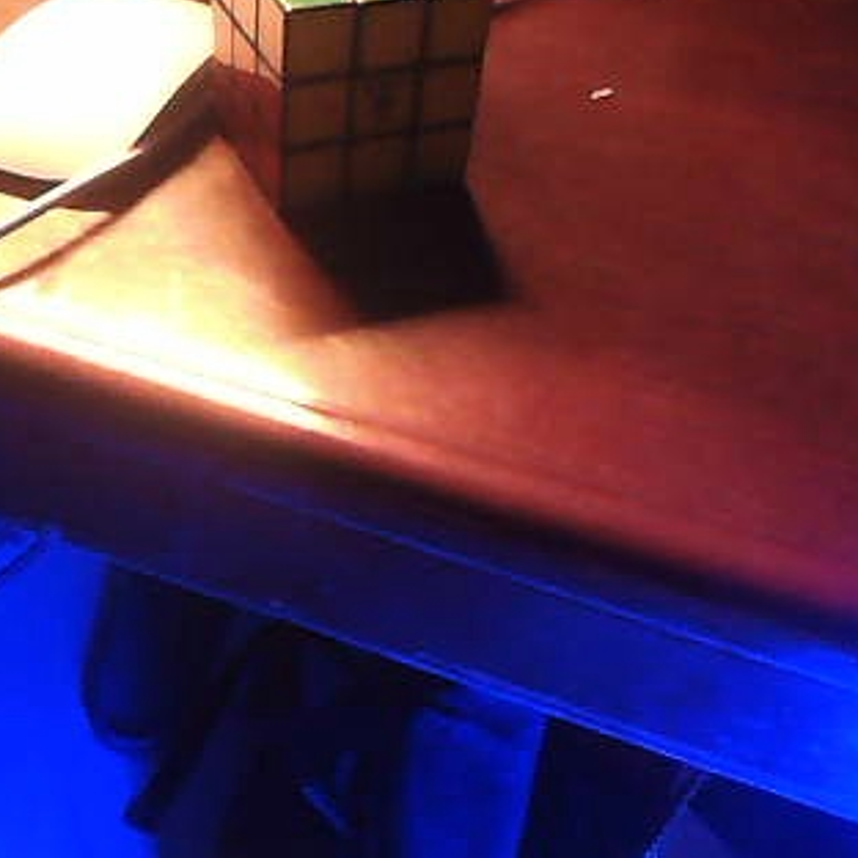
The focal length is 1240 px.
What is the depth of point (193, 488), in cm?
28.8
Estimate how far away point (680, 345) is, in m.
0.304
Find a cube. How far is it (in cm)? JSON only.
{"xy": [350, 15], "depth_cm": 30.7}
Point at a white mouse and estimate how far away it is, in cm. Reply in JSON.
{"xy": [56, 103], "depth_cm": 35.3}
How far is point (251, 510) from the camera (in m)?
0.286
